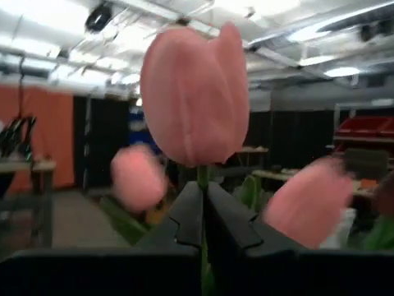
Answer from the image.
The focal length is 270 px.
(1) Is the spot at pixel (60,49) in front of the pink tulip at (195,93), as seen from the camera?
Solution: no
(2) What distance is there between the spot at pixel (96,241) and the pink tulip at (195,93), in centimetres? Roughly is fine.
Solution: Between the spot at pixel (96,241) and the pink tulip at (195,93), the distance is 291 centimetres.
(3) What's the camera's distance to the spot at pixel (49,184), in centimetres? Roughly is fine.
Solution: The z-distance from the camera to the spot at pixel (49,184) is 229 centimetres.
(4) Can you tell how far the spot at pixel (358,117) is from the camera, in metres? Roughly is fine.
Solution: The spot at pixel (358,117) sits 3.69 metres from the camera.
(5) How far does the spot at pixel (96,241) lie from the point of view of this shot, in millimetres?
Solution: The depth of the spot at pixel (96,241) is 2637 millimetres.
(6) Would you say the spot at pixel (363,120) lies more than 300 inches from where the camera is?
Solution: no
